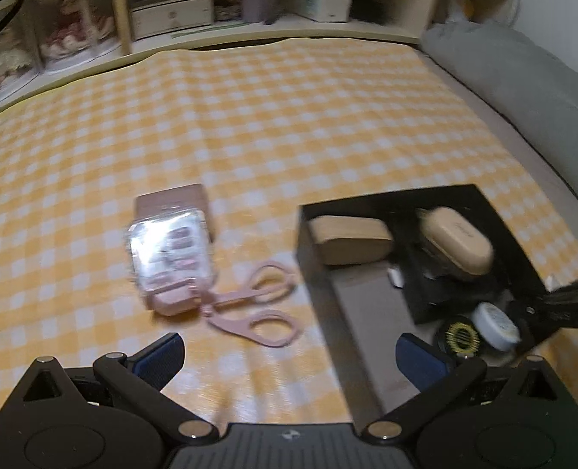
**Estimate how far from the lens the surface at (434, 268) is. (Unit: centimetres) Roughly is fine.**
About 26 centimetres.

**Distance from camera: which is greater, the surface at (526, 180) or the surface at (458, 55)?**
The surface at (458, 55).

**Tell me how far into the scene the surface at (286, 45) sits, measured from the camera. (Unit: centimetres) Roughly is fine.**
About 54 centimetres.

**For this image, determine the depth of the surface at (553, 167). (Unit: centimetres) Roughly is fine.**
About 47 centimetres.

**does the surface at (118, 227) sit further than 61 centimetres away from the lens
Return a boolean.**
False

